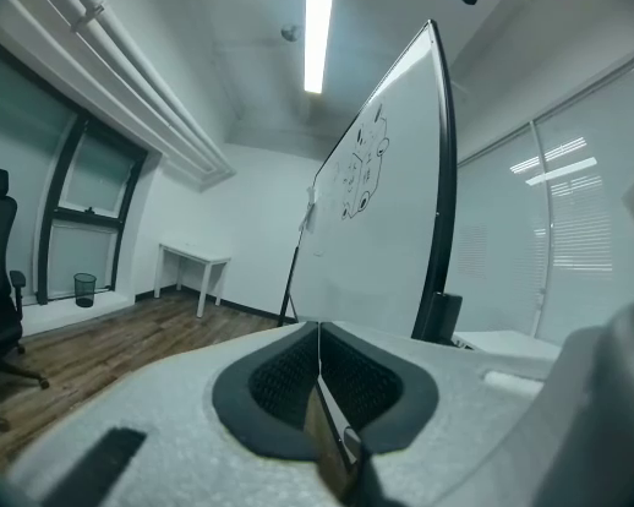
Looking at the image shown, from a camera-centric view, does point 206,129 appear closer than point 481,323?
No

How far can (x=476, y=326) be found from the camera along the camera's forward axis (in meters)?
1.20

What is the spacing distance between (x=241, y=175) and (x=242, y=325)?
2.24 m

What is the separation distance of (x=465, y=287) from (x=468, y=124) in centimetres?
182.6

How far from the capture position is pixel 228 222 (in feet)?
8.79

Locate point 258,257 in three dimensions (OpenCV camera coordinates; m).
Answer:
(-0.871, 0.072, 2.712)

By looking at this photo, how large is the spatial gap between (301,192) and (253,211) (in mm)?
788

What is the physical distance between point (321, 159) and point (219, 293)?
2691 mm

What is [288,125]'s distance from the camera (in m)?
2.78

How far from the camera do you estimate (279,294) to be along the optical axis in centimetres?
274.2

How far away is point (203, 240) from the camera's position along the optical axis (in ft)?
8.72

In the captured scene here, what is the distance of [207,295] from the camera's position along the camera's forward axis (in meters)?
2.68

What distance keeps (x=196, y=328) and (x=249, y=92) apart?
3546mm

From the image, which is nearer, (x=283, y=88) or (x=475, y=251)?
(x=475, y=251)

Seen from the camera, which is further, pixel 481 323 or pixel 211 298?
pixel 211 298

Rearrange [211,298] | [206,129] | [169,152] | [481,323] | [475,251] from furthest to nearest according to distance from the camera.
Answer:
[211,298], [206,129], [169,152], [475,251], [481,323]

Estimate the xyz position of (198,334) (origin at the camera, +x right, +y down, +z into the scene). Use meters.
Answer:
(-1.264, 0.905, 1.751)

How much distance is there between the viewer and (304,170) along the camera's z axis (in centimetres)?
272.8

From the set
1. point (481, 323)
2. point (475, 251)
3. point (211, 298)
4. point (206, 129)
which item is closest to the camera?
point (481, 323)

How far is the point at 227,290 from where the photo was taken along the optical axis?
2703 millimetres

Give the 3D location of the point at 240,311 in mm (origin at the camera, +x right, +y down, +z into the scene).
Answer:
(-1173, 913, 2714)

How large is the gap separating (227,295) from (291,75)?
343.5 cm

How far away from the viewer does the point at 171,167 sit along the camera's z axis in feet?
6.01
